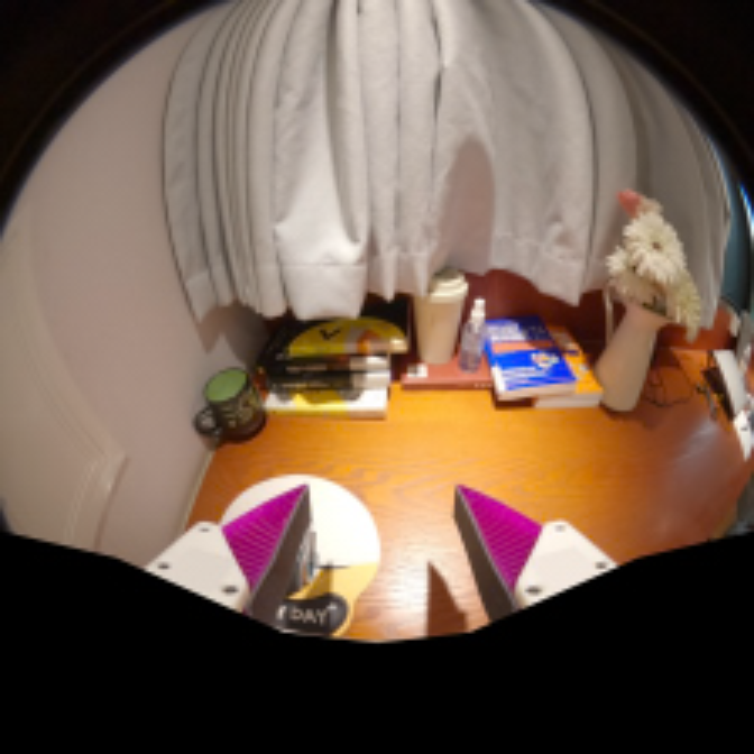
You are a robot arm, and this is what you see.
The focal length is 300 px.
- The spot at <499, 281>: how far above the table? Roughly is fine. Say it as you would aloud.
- five inches
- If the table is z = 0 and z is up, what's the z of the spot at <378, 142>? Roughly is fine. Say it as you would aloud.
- sixteen inches
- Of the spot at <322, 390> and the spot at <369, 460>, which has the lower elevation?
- the spot at <369, 460>
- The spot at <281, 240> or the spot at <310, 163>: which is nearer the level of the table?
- the spot at <281, 240>
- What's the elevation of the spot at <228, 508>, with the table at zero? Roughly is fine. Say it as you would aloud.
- zero inches
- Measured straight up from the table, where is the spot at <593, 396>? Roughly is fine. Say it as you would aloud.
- one inch
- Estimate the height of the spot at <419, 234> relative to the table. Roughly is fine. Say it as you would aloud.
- eleven inches
